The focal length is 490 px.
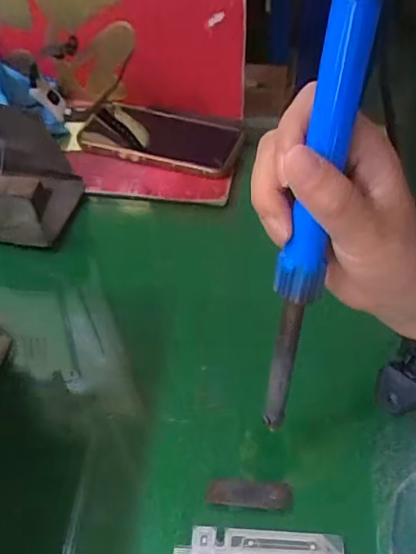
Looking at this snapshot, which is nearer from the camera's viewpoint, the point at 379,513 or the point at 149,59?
the point at 379,513

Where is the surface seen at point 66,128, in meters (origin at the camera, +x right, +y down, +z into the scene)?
(-0.155, -0.155, 0.620)

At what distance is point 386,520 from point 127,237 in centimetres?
36.6

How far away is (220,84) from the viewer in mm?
659

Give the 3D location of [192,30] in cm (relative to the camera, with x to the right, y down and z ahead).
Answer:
(-1.2, -24.9, 60.1)

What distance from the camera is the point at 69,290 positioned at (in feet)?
1.72

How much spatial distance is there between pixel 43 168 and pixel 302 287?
1.191 feet

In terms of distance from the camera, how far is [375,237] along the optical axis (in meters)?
0.23

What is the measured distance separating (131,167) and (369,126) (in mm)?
363

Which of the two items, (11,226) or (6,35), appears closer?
(11,226)

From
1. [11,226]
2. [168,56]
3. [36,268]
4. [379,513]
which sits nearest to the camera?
[379,513]

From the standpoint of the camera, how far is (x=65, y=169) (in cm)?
52.9

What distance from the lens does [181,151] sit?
703 millimetres

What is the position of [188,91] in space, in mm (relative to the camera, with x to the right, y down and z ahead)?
(-20, -212, 668)

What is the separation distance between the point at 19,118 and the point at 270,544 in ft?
1.37

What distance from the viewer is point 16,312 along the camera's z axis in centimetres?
51.9

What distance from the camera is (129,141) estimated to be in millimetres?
647

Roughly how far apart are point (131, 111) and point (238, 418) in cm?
39.1

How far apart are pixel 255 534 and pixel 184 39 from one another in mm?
530

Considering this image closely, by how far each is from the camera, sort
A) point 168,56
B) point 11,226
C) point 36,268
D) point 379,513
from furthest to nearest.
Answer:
1. point 168,56
2. point 36,268
3. point 11,226
4. point 379,513

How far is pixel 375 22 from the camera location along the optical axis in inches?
7.92

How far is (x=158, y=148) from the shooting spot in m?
0.70
